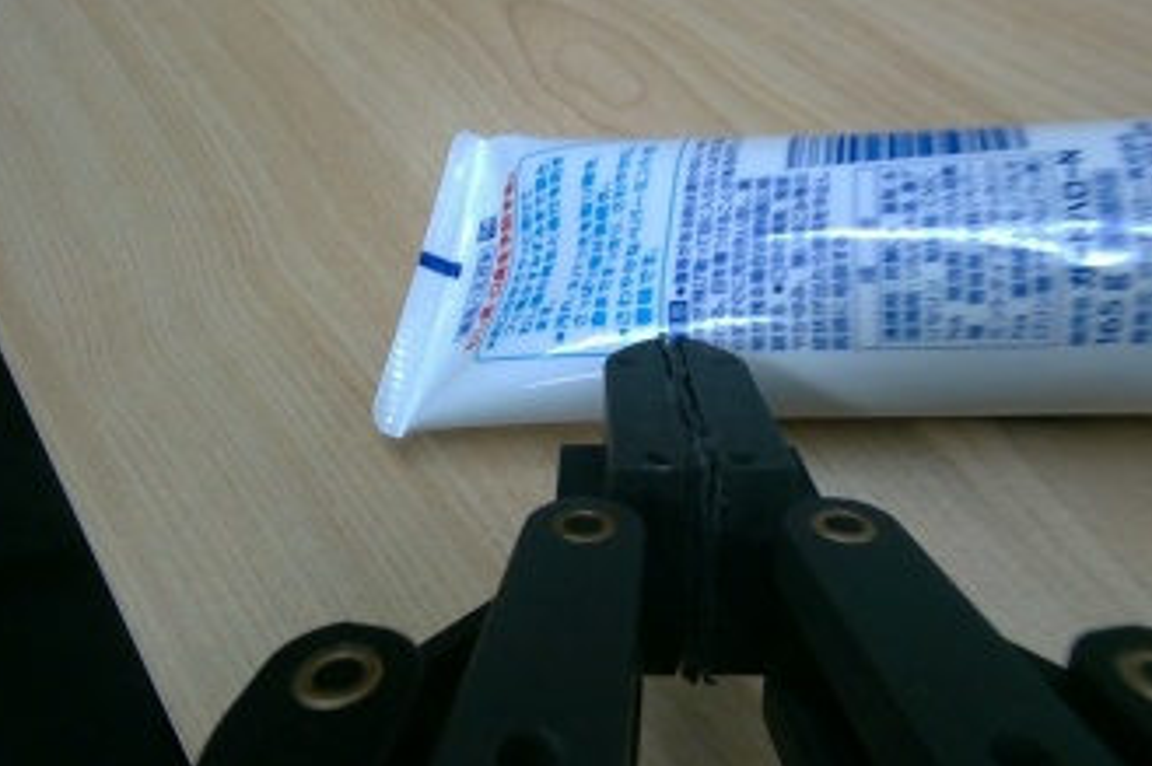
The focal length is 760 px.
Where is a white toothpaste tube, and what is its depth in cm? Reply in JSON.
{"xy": [1083, 267], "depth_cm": 9.8}
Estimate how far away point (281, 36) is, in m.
0.18
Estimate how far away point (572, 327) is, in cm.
12.2
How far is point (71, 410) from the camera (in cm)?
14.6
